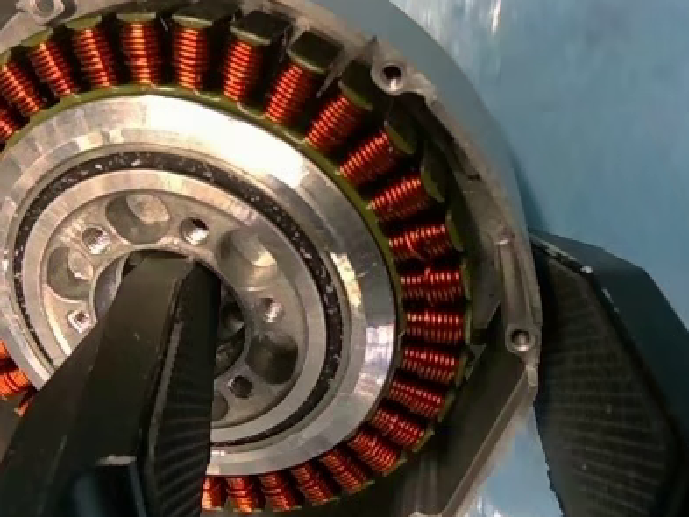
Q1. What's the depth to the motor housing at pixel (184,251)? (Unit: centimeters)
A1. 9.1 centimeters

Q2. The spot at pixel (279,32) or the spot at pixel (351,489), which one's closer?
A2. The spot at pixel (279,32)

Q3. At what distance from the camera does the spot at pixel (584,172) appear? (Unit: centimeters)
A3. 10.3 centimeters

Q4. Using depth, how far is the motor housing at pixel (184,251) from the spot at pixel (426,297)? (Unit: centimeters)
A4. 3.2 centimeters

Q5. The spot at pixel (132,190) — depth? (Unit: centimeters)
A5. 8.8 centimeters

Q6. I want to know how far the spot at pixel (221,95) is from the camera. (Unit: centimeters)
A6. 8.1 centimeters

